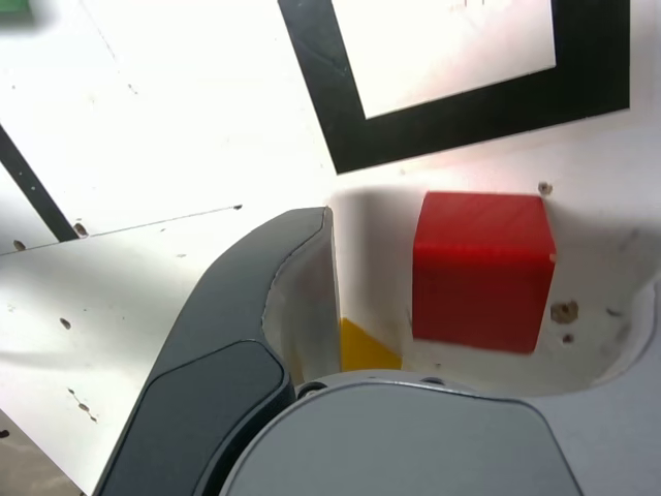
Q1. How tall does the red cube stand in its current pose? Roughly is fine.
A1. 41 mm

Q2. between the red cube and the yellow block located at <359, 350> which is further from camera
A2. the yellow block

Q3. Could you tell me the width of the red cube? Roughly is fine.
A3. 39 mm

